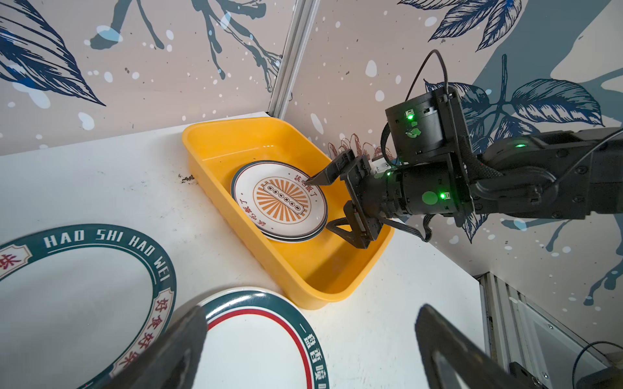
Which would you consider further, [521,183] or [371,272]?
[371,272]

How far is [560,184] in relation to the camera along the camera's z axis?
0.170 meters

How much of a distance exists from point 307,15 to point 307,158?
354 mm

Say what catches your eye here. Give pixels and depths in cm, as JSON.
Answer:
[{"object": "green-rimmed plate", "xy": [256, 336], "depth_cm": 25.6}]

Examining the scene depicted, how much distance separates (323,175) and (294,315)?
17.2 centimetres

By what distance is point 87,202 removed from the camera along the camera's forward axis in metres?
0.289

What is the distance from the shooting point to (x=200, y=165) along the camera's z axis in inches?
12.37

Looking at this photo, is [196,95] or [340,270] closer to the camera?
[340,270]

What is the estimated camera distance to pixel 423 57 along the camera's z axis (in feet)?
1.505

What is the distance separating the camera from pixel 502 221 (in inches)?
19.39

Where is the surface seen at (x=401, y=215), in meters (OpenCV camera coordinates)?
(0.110, 0.029, 0.266)

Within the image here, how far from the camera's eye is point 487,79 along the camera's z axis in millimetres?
415

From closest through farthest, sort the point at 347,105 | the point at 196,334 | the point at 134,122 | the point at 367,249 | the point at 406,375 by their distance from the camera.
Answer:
the point at 196,334 < the point at 406,375 < the point at 367,249 < the point at 134,122 < the point at 347,105

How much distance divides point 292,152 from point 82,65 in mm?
363

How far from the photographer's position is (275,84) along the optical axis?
66.0cm

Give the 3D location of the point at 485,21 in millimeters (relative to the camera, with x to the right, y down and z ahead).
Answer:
(313, -281, 389)

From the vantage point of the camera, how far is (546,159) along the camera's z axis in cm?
17.2

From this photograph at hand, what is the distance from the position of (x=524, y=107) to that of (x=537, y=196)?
0.348 metres
